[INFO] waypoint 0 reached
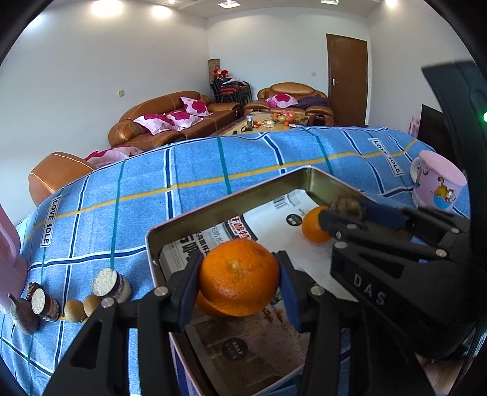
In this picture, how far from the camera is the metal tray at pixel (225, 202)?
Approximately 18.1 cm.

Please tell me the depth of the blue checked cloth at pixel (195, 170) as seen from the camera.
Approximately 24.4 cm.

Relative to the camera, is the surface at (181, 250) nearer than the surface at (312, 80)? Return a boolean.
True

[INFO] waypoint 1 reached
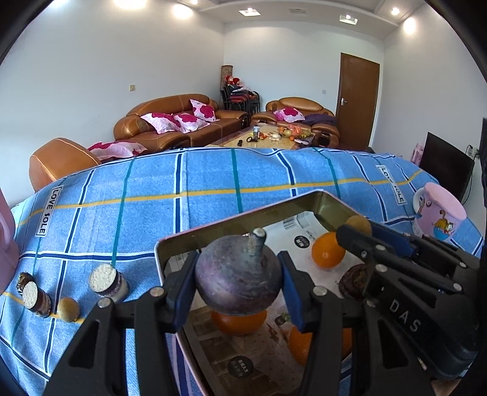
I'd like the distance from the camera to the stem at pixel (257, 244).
Approximately 8.2 cm.

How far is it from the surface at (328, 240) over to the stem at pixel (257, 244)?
Approximately 11.7 cm.

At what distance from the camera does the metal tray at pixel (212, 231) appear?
Approximately 17.2 cm.

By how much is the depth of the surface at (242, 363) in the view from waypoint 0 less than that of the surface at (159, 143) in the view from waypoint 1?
152.8 cm.

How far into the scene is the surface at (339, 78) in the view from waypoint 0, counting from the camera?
Approximately 269.8 cm.

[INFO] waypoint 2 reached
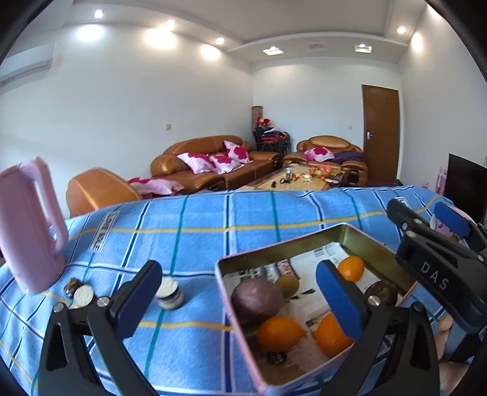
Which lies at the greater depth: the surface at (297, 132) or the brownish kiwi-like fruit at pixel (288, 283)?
The surface at (297, 132).

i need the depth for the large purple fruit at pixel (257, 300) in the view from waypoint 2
Approximately 14.5 cm.

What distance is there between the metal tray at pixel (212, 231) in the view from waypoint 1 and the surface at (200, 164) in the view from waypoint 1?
Approximately 11.8 cm.

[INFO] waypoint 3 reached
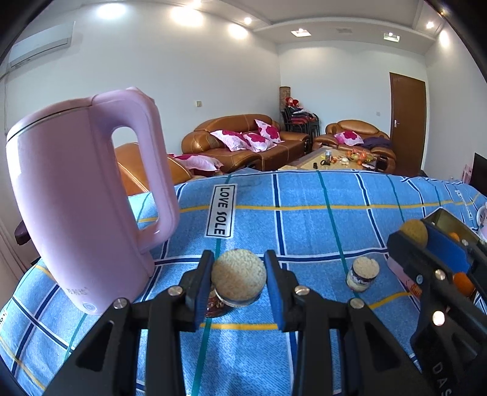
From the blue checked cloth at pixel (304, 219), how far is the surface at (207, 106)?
Approximately 268.4 cm.

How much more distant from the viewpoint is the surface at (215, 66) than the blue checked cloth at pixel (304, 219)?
Approximately 200.9 cm.

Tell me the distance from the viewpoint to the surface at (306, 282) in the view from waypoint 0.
Approximately 8.0 cm.

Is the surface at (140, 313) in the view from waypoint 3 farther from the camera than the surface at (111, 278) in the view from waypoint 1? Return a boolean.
False

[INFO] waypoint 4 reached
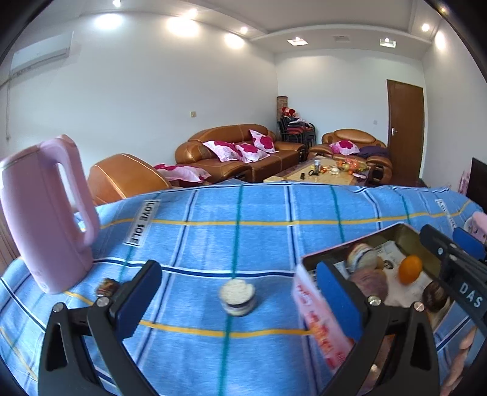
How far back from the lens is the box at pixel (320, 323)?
Approximately 12.5 cm.

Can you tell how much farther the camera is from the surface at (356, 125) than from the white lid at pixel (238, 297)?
Approximately 287.3 cm.

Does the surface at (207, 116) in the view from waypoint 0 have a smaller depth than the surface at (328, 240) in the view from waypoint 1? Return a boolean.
False

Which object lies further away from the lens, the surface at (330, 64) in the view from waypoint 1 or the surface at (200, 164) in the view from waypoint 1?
The surface at (330, 64) in the view from waypoint 1.

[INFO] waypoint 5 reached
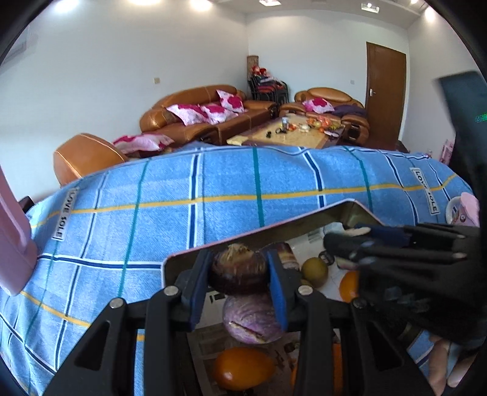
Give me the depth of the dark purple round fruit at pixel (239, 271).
Approximately 10.1 cm.

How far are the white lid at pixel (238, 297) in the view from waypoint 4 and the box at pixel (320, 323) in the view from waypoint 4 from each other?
Approximately 7.9 cm.

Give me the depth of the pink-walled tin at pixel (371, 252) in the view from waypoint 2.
Approximately 20.1 cm.

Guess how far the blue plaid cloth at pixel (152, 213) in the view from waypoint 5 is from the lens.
Approximately 21.2 cm.

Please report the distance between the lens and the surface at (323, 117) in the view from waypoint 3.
Approximately 345.5 cm.

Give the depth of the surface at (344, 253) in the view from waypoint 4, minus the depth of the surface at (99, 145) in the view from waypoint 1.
-101.6 cm.

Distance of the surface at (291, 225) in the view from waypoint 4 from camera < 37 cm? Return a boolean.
True

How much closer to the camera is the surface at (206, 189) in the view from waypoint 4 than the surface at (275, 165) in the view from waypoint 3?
197.0 cm.

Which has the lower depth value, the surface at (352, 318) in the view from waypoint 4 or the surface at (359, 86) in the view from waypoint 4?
The surface at (352, 318) in the view from waypoint 4.

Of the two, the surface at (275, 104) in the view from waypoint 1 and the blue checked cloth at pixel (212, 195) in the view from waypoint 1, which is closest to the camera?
The blue checked cloth at pixel (212, 195) in the view from waypoint 1.

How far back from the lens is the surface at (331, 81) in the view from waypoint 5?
Approximately 274.8 cm.

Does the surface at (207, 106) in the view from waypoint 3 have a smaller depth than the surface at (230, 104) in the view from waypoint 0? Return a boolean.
True

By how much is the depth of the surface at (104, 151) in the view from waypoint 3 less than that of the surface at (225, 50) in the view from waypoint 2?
274.1 cm.

